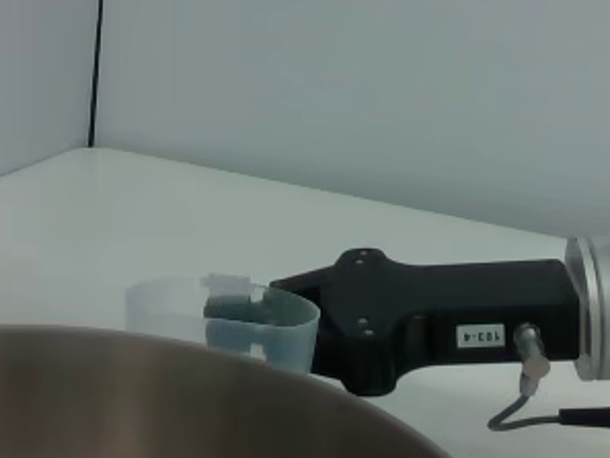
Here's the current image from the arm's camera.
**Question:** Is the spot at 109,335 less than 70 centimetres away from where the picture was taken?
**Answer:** Yes

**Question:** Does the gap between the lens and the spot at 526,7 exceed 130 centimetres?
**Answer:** No

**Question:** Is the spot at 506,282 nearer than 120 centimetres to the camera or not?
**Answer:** Yes

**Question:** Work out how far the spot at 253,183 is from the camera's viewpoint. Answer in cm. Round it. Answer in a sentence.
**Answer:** Looking through the camera, the spot at 253,183 is about 92 centimetres away.

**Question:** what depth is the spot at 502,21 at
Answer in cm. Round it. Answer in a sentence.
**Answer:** Relative to the camera, the spot at 502,21 sits at a depth of 88 centimetres.

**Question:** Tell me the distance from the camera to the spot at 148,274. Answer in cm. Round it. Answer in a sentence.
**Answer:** The estimated depth of the spot at 148,274 from the camera is 70 centimetres.

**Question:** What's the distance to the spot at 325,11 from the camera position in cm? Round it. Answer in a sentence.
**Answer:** From the look of it, the spot at 325,11 is 91 centimetres from the camera.

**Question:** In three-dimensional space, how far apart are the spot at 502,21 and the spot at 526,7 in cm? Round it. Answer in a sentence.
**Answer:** The direct distance between the spot at 502,21 and the spot at 526,7 works out to 2 centimetres.

